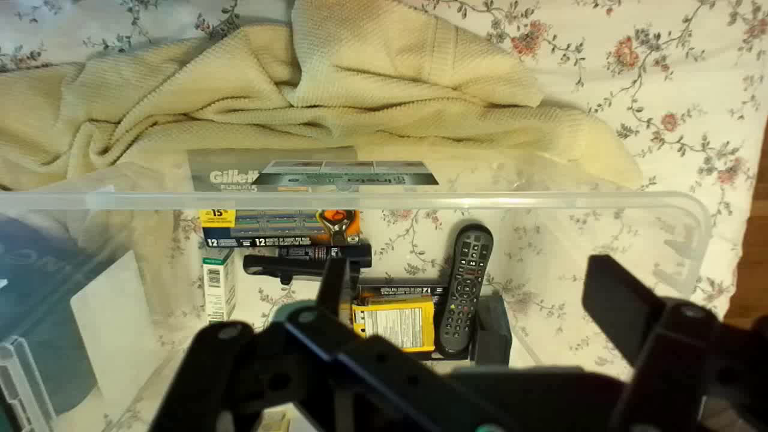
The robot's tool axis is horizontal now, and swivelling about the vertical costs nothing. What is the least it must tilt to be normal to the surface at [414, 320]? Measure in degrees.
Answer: around 83 deg
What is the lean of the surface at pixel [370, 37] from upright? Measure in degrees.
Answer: around 73 deg
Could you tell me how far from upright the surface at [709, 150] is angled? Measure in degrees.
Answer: around 90 deg
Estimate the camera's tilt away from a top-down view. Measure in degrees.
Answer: around 21 deg
